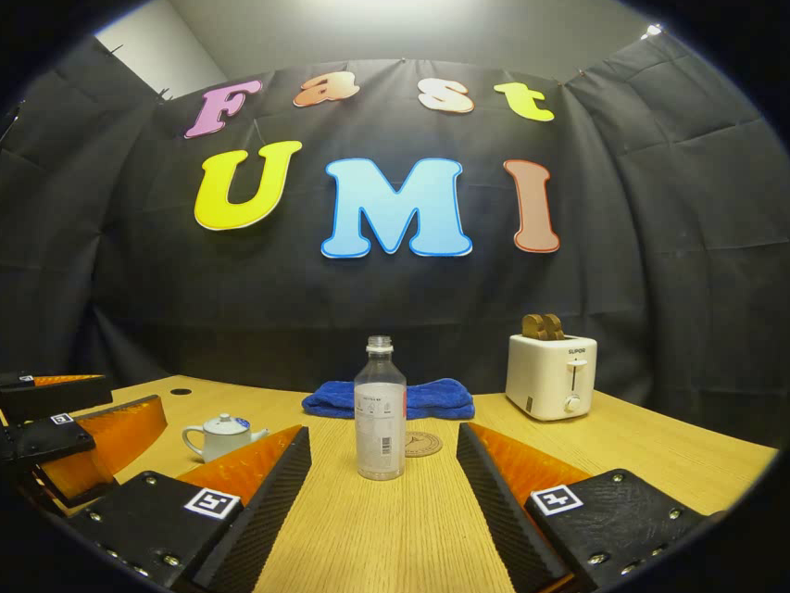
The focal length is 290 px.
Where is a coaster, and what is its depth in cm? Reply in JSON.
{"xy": [422, 445], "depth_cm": 38.0}
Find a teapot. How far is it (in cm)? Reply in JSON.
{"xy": [225, 431], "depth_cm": 26.2}
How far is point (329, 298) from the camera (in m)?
0.651
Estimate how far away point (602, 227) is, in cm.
66.4
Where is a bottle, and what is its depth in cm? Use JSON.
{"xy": [382, 386], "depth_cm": 29.3}
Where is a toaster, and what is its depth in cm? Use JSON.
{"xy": [550, 363], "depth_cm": 42.1}
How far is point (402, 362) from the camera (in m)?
0.655
